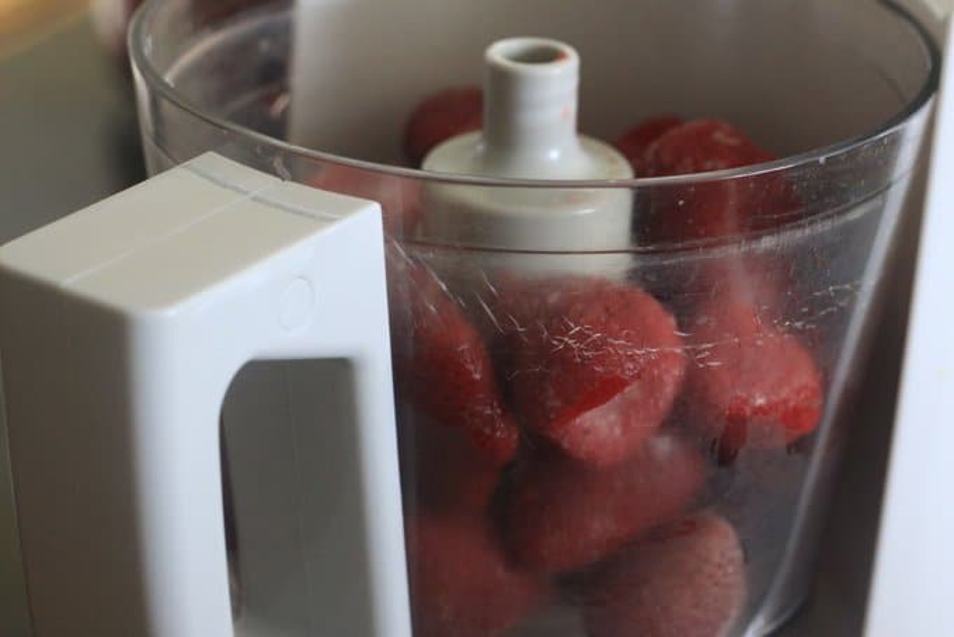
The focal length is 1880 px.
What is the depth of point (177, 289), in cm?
26.2
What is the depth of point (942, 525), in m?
0.343
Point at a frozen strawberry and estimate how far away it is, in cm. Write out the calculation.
Location: (444, 359)
Opposite edges: (387, 253), (500, 460)
Span in pixels = √((500 - 387)² + (460 - 253)²) = 236 px
Physical span ≈ 4.0 cm
Depth = focal length · physical span / span in pixels = 1880 · 4.0 / 236 = 31.9 cm
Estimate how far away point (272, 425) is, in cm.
31.1
